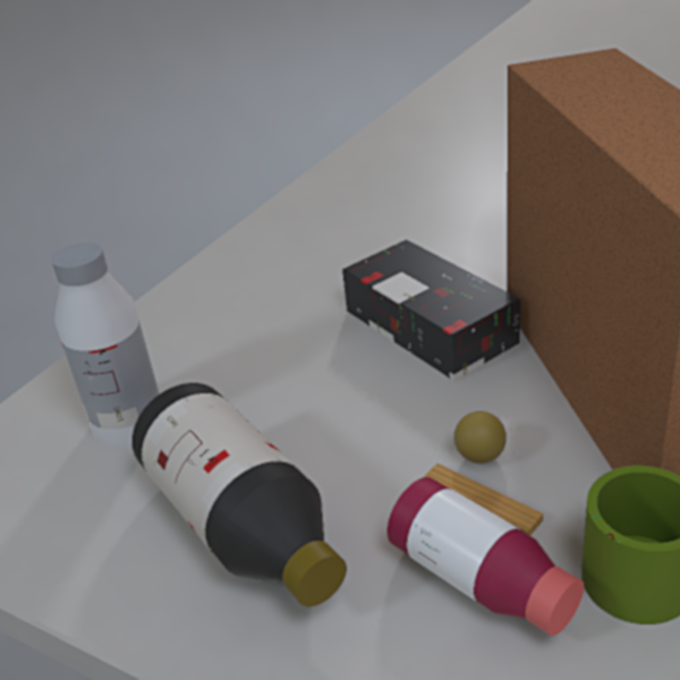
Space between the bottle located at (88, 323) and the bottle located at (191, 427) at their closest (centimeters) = 4
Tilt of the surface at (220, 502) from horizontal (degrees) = 41
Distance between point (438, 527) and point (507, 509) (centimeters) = 7
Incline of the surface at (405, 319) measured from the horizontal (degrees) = 90
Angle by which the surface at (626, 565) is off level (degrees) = 90
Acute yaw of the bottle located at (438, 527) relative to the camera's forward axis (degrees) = 40
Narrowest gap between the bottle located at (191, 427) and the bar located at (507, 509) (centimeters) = 7
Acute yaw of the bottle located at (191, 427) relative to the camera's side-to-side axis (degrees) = 55
